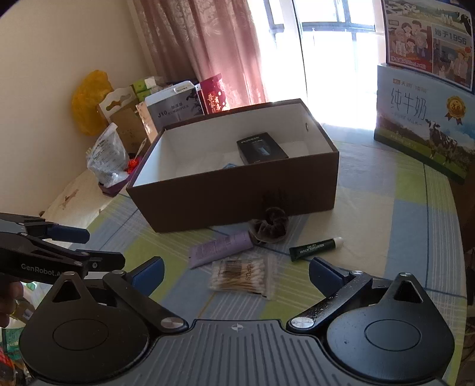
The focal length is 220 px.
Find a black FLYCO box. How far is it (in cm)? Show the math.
Pixel: (259, 148)
Opposite edges: (239, 151), (278, 144)
Span in the image = √((278 − 239)² + (151 − 144)²) = 40 px
Physical span ≈ 8.6 cm
Distance = focal length × physical span ÷ span in the image = 220 × 8.6 ÷ 40 = 47.3 cm
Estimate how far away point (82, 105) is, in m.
1.158
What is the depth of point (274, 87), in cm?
145.8
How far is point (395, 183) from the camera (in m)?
0.366
